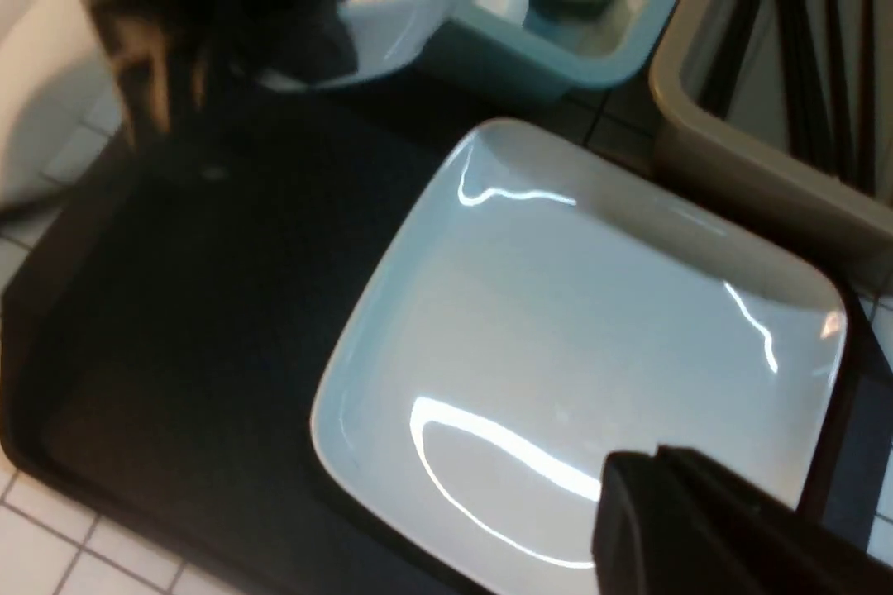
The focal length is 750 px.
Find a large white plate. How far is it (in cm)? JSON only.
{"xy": [579, 346], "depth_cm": 41.7}
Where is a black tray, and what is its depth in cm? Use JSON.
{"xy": [183, 330], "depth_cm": 40.6}
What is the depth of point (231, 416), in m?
0.393
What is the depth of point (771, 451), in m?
0.402
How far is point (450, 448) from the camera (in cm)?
39.4
